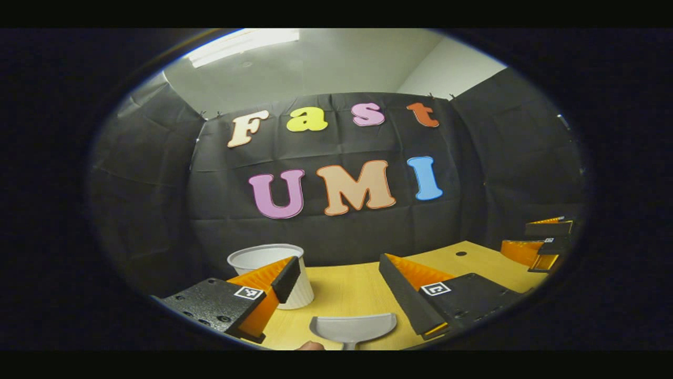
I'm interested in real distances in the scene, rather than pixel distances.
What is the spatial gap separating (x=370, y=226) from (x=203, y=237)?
2.382ft

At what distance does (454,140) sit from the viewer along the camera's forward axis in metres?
0.589

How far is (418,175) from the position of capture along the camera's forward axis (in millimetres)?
577

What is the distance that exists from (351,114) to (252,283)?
66.7 centimetres

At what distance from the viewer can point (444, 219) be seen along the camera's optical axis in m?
0.573

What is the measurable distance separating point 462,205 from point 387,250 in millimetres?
407

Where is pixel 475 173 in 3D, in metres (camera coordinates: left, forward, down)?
(-0.649, 0.579, -0.102)

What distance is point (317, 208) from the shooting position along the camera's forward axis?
567mm

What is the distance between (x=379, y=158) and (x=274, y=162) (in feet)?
1.256

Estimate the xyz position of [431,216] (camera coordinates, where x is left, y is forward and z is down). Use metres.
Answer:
(-0.374, 0.572, 0.102)

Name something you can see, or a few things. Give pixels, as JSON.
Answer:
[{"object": "white ribbed garbage bin", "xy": [302, 289]}, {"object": "yellow wooden table", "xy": [347, 291]}, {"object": "grey dustpan", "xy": [353, 327]}]

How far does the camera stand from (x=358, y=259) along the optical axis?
1.843ft

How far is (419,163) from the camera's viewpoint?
579 millimetres

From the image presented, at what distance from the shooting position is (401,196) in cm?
57.2

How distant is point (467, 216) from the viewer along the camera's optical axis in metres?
0.580
